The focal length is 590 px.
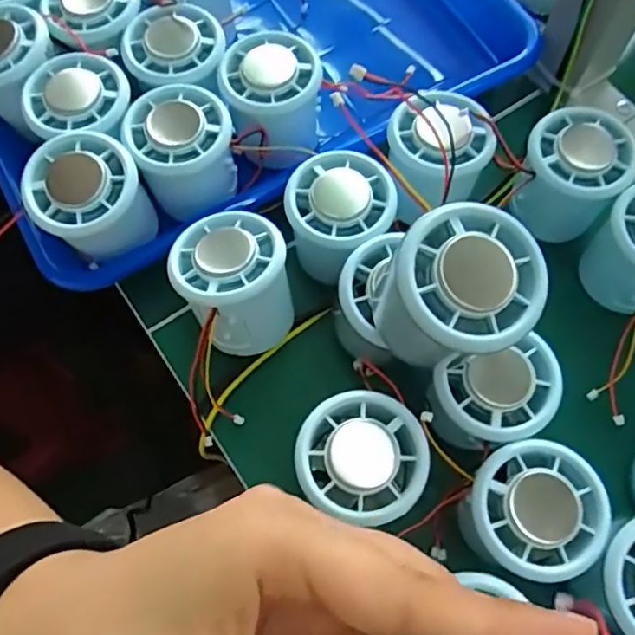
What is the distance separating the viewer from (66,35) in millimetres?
340

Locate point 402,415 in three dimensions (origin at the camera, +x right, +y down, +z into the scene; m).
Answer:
(0.038, 0.044, 0.262)

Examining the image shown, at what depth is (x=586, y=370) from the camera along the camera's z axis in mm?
317

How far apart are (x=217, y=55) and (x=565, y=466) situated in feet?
0.908

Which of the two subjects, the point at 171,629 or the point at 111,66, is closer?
the point at 171,629

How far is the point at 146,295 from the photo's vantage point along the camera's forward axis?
0.331 metres

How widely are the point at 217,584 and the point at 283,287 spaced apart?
0.572ft

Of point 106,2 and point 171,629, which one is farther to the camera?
point 106,2

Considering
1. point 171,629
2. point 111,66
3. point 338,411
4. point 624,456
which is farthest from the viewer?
point 111,66

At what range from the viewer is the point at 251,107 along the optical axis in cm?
32.0

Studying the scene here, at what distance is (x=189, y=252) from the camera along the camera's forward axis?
0.968 feet

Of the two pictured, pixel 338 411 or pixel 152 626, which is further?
pixel 338 411

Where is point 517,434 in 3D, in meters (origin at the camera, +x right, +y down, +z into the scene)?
(0.088, 0.052, 0.259)

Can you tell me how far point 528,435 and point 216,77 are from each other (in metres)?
0.247

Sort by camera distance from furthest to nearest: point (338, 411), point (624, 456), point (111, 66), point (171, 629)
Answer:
1. point (111, 66)
2. point (624, 456)
3. point (338, 411)
4. point (171, 629)

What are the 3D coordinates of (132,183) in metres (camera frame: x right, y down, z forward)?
(-0.093, -0.067, 0.303)

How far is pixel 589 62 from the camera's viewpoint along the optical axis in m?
0.359

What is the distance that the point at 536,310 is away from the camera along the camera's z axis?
221 mm

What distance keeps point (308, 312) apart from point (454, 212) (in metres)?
0.130

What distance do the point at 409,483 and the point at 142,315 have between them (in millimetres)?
175

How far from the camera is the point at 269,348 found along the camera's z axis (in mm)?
321

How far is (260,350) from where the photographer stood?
0.317 m

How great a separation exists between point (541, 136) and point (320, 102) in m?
0.128
